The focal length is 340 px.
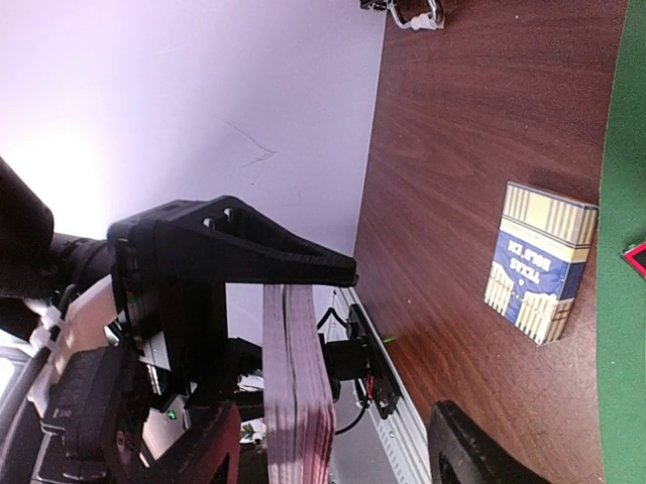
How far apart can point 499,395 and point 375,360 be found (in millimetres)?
246

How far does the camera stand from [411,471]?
1.168 feet

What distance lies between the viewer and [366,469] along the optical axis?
504 millimetres

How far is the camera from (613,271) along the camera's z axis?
14.4 cm

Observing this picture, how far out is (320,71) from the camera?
1.591 feet

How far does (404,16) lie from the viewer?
36.0 centimetres

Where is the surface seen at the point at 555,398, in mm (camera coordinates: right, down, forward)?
(153, 107, 178)

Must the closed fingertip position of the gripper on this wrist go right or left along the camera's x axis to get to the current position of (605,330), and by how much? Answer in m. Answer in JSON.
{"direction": "right", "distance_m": 0.157}

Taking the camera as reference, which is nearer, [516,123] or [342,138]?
[516,123]

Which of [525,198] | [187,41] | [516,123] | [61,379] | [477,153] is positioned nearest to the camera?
[61,379]

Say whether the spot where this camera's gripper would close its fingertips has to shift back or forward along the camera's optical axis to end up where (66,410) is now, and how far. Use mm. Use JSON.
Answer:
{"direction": "back", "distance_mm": 26}

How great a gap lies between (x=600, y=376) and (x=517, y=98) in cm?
19.9

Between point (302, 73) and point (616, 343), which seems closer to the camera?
point (616, 343)

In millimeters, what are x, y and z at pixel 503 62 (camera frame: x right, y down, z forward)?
(139, -141, 223)

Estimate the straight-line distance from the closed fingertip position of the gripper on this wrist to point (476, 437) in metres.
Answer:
0.04

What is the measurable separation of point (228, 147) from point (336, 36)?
0.805 ft

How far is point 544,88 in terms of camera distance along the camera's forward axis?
187 millimetres

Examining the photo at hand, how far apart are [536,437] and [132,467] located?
0.817 ft

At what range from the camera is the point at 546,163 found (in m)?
0.20

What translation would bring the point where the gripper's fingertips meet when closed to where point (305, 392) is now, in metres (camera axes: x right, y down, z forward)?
(-0.007, -0.017, -0.014)

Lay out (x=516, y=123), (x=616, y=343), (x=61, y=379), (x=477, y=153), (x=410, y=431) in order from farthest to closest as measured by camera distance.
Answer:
(x=410, y=431) > (x=477, y=153) > (x=516, y=123) > (x=616, y=343) > (x=61, y=379)

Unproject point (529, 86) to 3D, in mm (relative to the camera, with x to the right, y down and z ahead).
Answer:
(145, -110, 201)

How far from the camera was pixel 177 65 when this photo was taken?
44.1 centimetres

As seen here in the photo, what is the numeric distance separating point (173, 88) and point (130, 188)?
7.32 inches

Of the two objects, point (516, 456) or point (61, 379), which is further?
point (516, 456)

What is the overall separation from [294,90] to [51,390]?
0.51 meters

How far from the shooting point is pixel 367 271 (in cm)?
52.6
